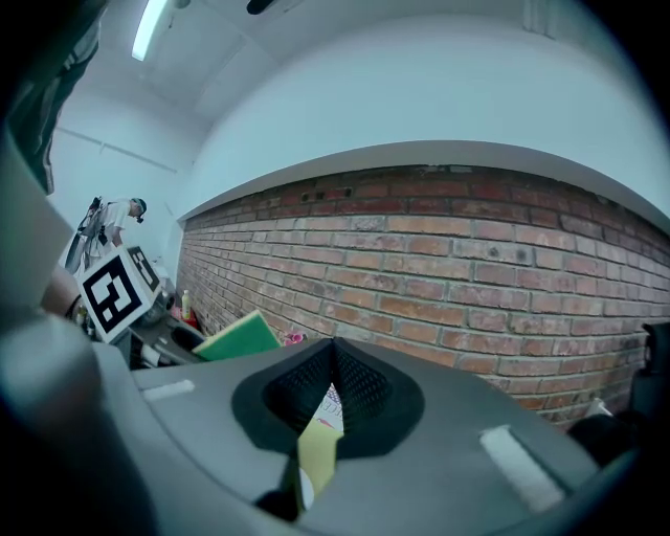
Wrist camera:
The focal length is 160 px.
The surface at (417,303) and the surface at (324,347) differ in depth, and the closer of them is the surface at (324,347).
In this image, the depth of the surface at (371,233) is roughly 46.8cm.
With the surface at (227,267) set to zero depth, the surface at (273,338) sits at -67.6cm.
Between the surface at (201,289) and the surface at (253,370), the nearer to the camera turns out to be the surface at (253,370).
